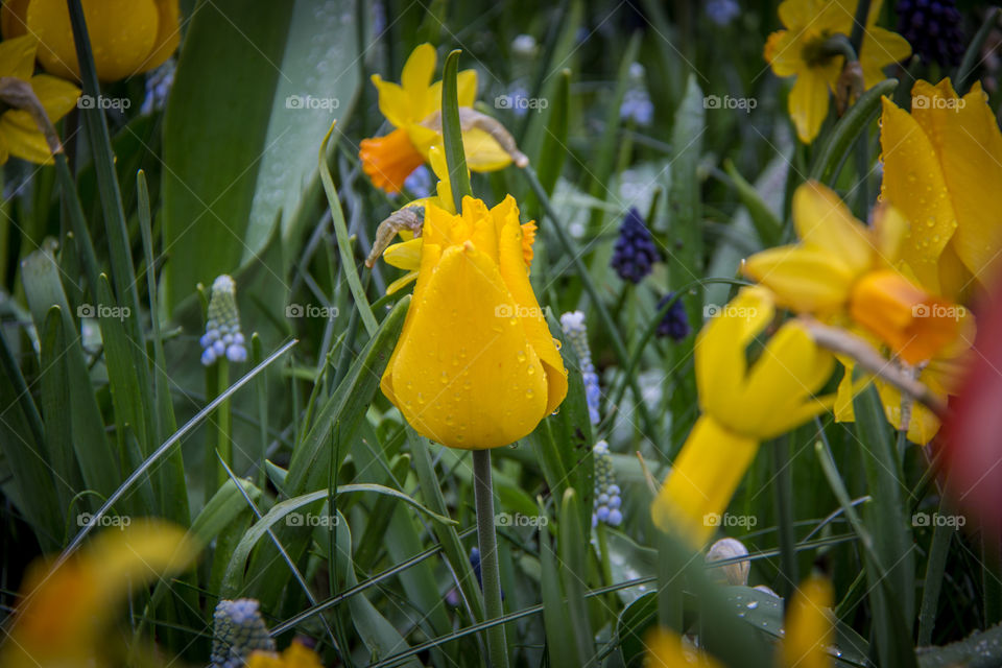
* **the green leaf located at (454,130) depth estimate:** 24.3 cm
